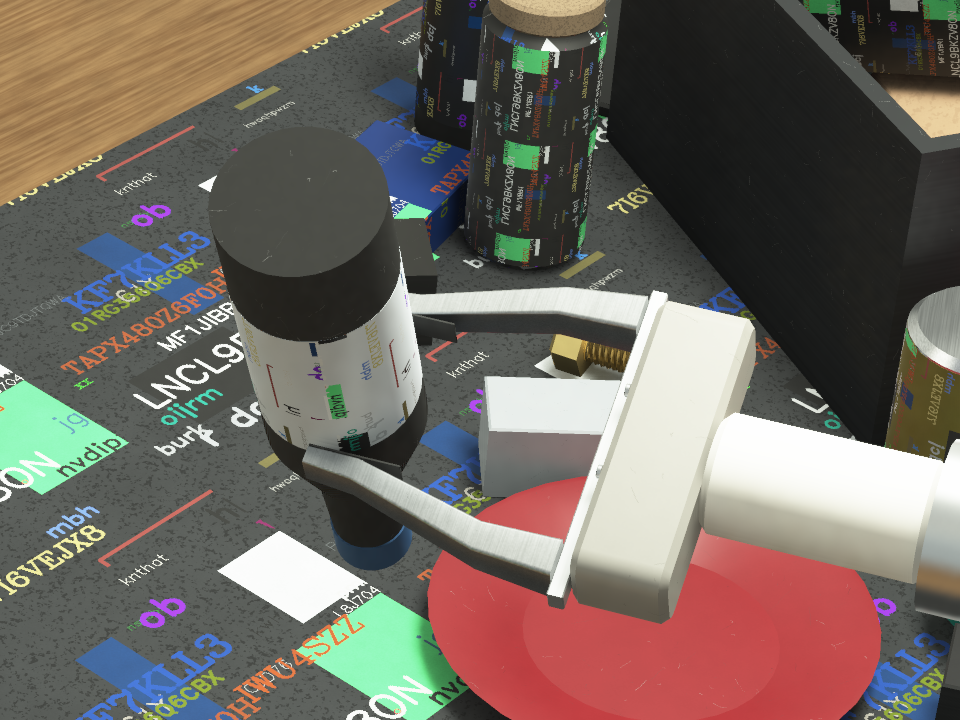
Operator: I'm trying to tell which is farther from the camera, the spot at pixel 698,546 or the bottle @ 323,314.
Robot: spot at pixel 698,546
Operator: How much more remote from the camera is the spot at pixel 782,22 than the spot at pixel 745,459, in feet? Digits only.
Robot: 1.6
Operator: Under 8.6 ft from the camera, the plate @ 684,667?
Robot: Yes
